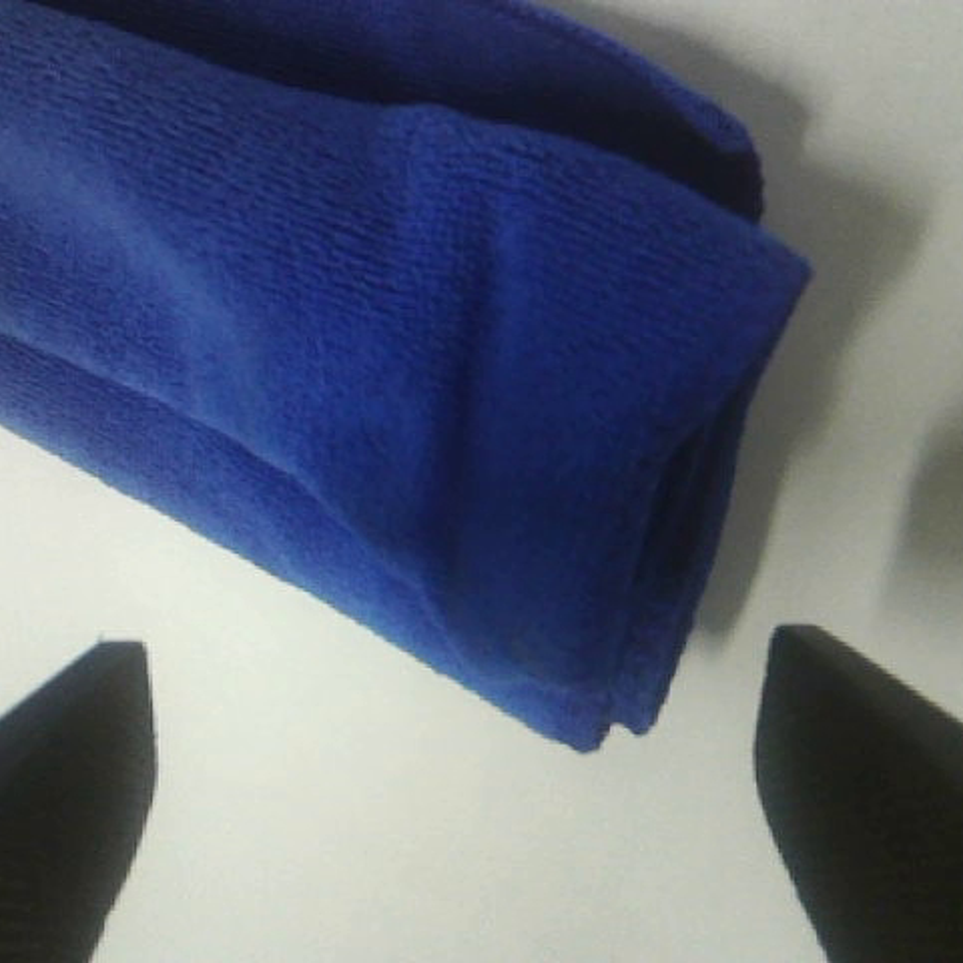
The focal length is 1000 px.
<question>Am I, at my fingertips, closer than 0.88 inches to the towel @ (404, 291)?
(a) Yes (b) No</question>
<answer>(b)</answer>
